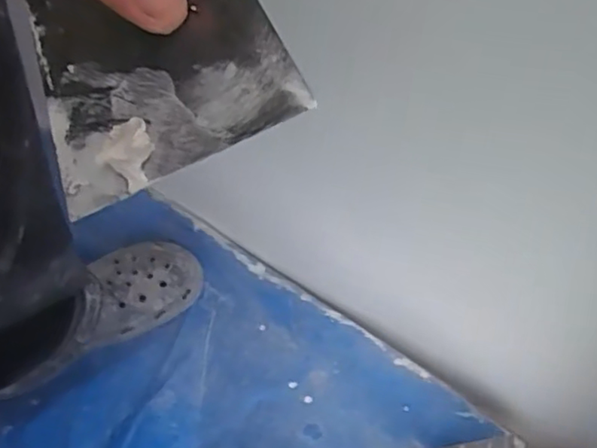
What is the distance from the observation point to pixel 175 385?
25.95 inches

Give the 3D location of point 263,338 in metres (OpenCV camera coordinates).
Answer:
(-0.038, 0.128, 0.678)

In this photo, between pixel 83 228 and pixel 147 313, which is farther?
pixel 83 228

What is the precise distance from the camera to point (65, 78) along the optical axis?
0.230m

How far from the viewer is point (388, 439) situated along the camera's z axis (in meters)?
0.572

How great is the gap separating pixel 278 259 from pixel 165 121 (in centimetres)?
48.8

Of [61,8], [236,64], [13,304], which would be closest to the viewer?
[236,64]

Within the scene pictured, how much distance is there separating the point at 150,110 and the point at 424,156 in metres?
0.331

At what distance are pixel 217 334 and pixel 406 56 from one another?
0.392 m

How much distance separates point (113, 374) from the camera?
0.667 m

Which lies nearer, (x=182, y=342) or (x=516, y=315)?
(x=516, y=315)

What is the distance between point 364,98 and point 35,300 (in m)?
0.356

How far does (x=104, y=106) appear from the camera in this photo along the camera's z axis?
223mm

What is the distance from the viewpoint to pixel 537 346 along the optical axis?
52.4 cm

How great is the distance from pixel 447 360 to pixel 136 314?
33.9 centimetres

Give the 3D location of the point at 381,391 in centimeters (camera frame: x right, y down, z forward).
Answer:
(8.4, 16.9, 59.8)

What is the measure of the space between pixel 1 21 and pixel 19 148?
0.096 m

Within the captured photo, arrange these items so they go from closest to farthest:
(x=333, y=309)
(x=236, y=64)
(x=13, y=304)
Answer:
(x=236, y=64)
(x=13, y=304)
(x=333, y=309)

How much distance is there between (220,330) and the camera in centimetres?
69.5

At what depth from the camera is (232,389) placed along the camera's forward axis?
658 millimetres

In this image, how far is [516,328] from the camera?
0.531 meters

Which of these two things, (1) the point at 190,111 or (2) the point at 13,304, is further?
(2) the point at 13,304

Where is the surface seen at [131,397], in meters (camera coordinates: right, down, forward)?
(-0.174, 0.184, 0.656)
